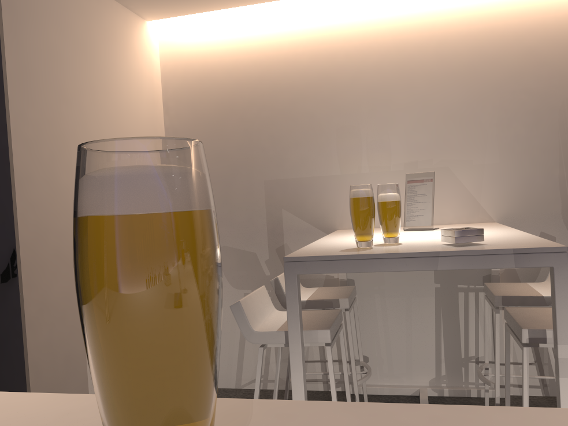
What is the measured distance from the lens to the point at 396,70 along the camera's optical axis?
10.8 ft

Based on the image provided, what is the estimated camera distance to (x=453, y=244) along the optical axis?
6.69 feet

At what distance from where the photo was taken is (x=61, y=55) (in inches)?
104

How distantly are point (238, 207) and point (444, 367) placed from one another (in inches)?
68.0

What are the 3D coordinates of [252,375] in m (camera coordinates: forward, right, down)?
(3.61, -0.22, 1.14)

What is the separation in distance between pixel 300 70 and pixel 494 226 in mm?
1602

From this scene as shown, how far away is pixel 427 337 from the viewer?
331 cm

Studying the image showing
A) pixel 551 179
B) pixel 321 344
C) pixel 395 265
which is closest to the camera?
pixel 395 265

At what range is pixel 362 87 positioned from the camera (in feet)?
11.0

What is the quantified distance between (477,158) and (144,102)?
2.20 metres

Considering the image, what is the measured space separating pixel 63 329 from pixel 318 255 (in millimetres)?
1410

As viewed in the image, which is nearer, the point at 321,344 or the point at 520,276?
the point at 321,344

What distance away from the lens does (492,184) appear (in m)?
3.18

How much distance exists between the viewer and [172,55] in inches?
144

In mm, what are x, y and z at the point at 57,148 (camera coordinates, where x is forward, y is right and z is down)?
(2562, -1128, -322)

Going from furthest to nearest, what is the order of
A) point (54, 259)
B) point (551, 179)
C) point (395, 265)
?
point (551, 179), point (54, 259), point (395, 265)

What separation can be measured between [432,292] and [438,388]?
608 millimetres

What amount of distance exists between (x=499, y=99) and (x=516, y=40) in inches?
14.5

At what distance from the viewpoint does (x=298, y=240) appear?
3.49 meters

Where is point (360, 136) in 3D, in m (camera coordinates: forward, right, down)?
(3.37, 0.51, -0.50)

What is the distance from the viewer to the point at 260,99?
352 cm

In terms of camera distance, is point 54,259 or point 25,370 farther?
point 54,259

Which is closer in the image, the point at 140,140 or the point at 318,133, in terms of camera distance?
the point at 140,140
